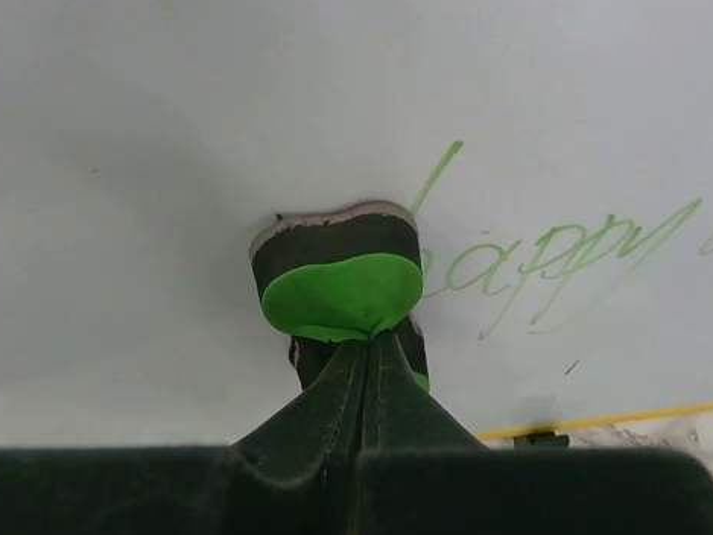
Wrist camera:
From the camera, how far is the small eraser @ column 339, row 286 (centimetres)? Approximately 13.1 centimetres.
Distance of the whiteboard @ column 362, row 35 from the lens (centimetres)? Around 10.6 centimetres.
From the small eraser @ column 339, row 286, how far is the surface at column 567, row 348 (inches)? ~4.2 inches
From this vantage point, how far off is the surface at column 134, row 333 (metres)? I'd say 0.171 metres.
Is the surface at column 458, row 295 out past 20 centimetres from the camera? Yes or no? no
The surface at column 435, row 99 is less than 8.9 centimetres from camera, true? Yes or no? no
